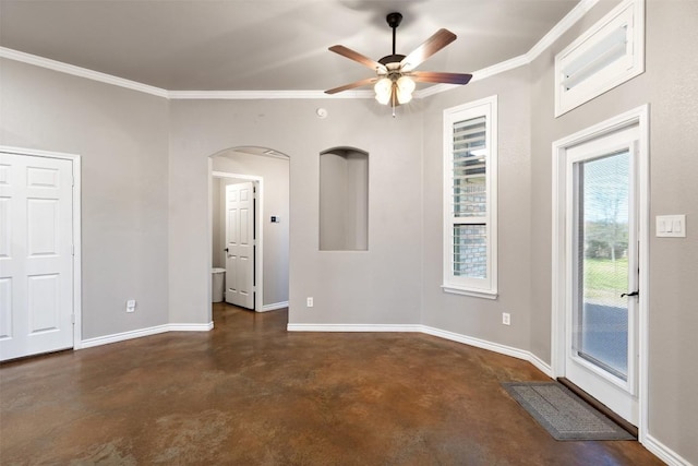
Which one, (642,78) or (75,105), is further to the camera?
(75,105)

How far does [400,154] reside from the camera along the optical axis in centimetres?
427

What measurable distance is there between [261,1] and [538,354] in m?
3.94

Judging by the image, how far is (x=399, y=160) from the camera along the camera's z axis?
4273 millimetres

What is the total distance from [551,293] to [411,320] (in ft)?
5.70

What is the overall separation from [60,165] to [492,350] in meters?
5.05

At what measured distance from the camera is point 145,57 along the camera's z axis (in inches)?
136

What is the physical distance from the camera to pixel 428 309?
4227mm

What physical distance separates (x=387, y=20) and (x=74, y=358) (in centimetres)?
442

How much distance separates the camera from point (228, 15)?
9.15 ft

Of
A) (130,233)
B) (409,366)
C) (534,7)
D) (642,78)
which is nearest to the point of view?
(642,78)

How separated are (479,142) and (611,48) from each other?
4.88ft

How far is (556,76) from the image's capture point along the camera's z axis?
2.95 metres

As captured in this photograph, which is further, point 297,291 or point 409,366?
point 297,291

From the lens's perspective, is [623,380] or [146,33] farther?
[146,33]

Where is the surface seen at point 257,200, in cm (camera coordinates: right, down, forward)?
(-149, -53, 545)

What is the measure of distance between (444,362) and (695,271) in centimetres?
210

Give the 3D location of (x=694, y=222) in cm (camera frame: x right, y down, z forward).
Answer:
(183, -6, 178)

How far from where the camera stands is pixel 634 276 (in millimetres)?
2227

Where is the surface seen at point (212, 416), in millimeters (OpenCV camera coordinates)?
(-971, 1300, 2371)

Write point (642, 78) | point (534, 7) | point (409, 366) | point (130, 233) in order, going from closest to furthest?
point (642, 78) → point (534, 7) → point (409, 366) → point (130, 233)

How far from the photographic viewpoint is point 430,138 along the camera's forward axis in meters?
4.15

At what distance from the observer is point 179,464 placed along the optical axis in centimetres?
189
